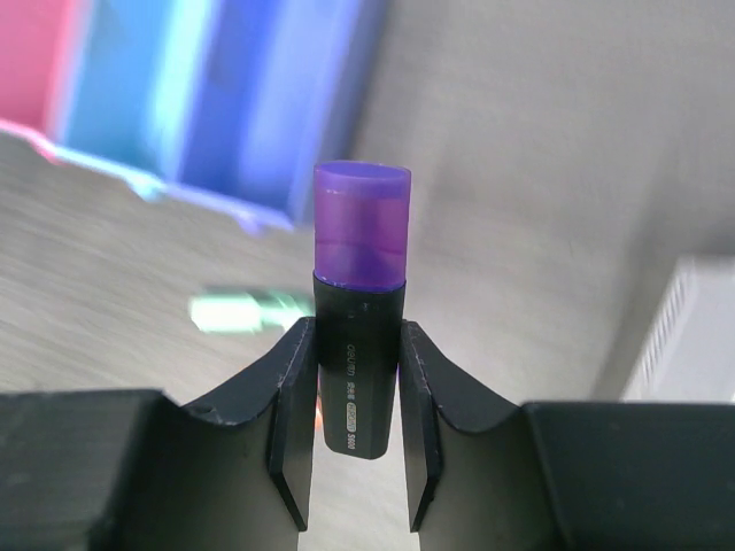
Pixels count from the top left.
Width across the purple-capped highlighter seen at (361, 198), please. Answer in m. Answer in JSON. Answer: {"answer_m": 0.025}
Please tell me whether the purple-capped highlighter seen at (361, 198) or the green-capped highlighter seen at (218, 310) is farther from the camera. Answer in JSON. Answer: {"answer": "green-capped highlighter"}
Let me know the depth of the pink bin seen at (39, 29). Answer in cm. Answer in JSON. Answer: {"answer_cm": 30.6}
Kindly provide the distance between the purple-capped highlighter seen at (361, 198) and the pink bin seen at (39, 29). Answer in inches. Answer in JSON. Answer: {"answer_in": 13.1}
